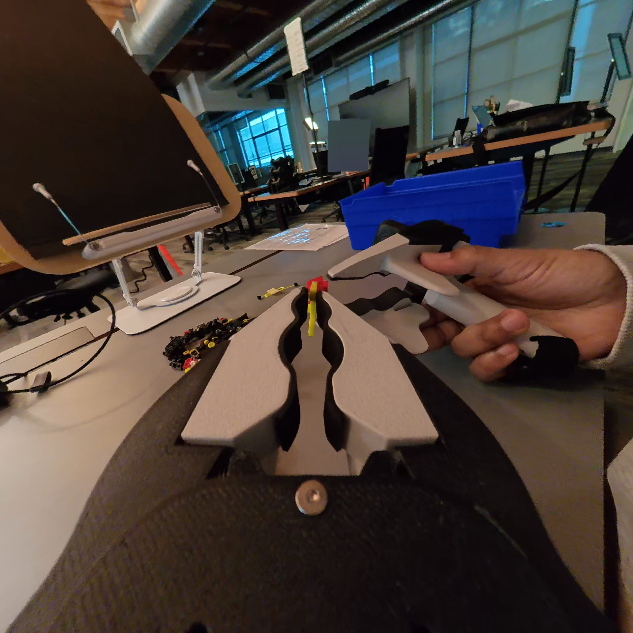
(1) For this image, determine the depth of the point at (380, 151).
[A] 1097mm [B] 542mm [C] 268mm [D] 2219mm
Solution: D
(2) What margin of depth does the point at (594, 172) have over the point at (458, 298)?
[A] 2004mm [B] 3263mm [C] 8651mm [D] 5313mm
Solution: B
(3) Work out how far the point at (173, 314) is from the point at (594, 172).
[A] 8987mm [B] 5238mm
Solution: B
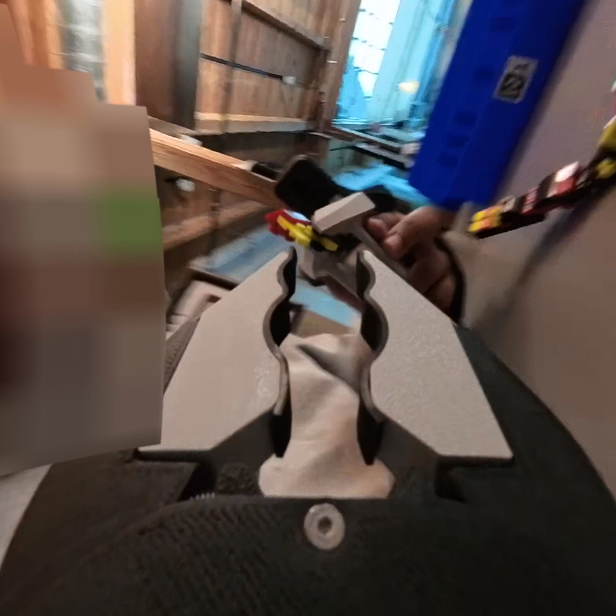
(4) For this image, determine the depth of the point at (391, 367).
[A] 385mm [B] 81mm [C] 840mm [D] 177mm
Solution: B
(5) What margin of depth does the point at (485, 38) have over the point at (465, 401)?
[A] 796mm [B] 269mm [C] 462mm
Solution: B
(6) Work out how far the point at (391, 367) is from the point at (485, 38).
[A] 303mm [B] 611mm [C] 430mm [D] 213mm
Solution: C
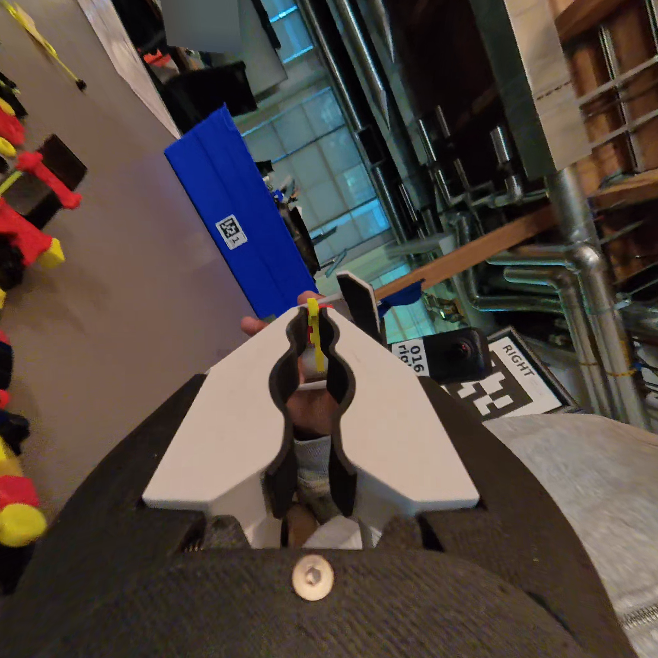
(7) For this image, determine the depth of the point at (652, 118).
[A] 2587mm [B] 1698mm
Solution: A
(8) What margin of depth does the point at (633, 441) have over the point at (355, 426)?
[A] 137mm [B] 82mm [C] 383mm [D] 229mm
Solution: D
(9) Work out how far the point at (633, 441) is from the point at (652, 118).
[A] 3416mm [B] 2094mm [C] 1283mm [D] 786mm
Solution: A
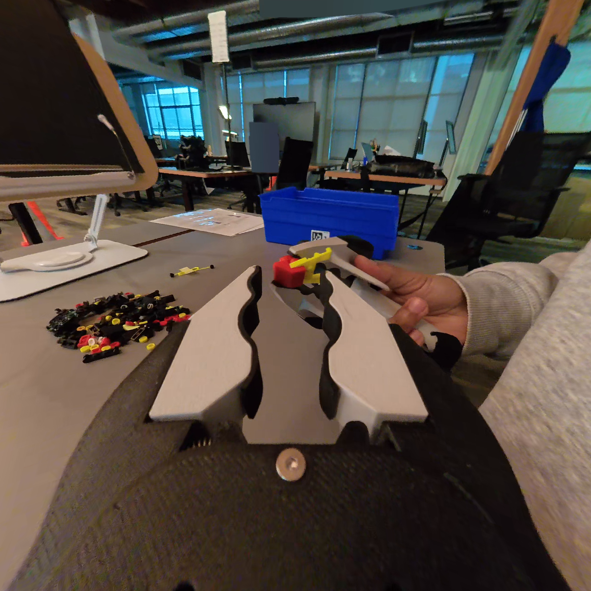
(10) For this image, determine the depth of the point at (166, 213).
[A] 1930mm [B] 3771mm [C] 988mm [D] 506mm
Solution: B
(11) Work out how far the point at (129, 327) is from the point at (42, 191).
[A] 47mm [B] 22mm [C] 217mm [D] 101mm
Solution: C
